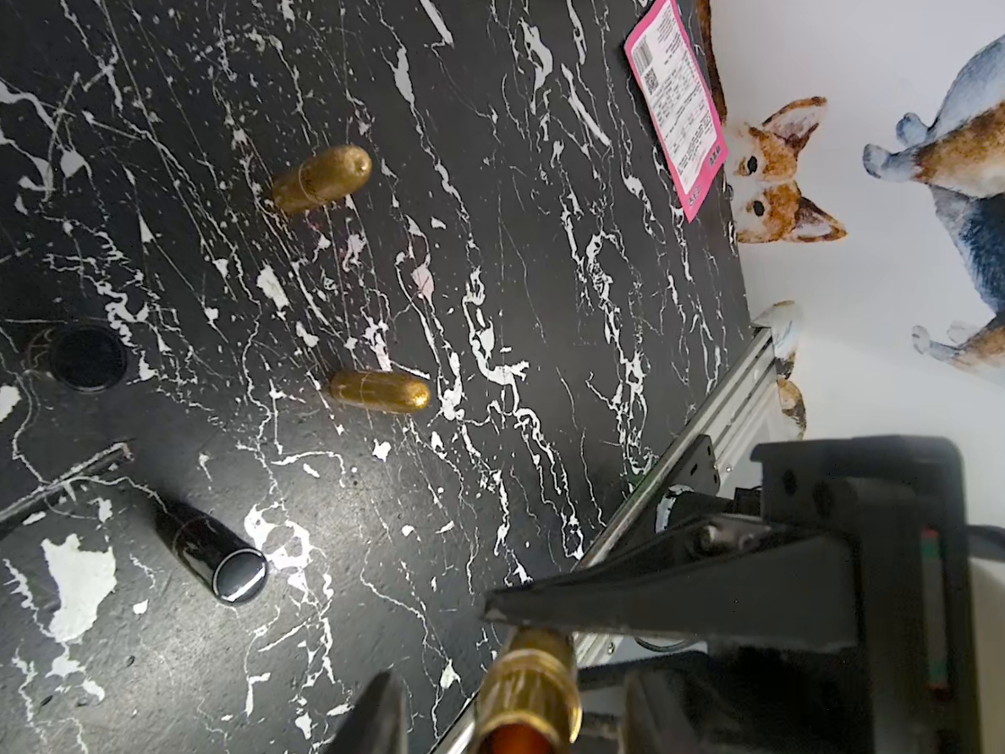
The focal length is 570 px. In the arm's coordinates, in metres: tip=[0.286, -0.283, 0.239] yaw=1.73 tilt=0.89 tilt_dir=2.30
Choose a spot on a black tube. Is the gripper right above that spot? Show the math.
Black tube: pixel (211, 547)
Where the gripper would land: (524, 705)
Error right in the picture ≈ 0.004 m
Error up in the picture ≈ -0.010 m (measured parallel to the ground, though from here the point appears above the landing spot)
Picture right, in the arm's axes = (cos(yaw), sin(yaw)) = (cos(1.73), sin(1.73)) = (-0.159, 0.987)
Picture up, in the arm's axes = (-sin(yaw), cos(yaw)) = (-0.987, -0.159)
Move = error right × picture right + error up × picture up = 0.004 × (-0.159, 0.987) + (-0.010) × (-0.987, -0.159) = (0.009, 0.006) m
Target = tip + move = (0.286, -0.283) + (0.009, 0.006) = (0.295, -0.277) m
Distance to move = √(0.009² + 0.006²) = 0.011 m
Lined up (within 0.02 m)? 0.011 < 0.02, so yes
